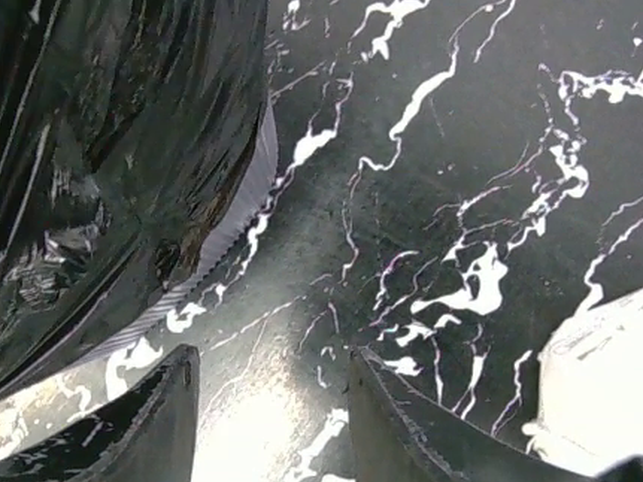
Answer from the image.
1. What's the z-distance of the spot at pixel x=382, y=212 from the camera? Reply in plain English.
Looks like 13.3 in.
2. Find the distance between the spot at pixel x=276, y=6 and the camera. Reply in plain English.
I'd say 14.0 in.
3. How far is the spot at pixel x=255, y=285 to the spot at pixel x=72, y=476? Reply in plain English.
Best guess: 10.7 in.
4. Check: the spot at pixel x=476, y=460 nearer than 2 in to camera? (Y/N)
N
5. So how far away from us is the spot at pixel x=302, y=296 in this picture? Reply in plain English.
It's 13.2 in away.
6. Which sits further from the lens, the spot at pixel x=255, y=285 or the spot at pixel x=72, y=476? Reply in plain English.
The spot at pixel x=255, y=285 lies farther out.
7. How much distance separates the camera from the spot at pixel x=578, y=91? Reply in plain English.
Close to 13.5 in.
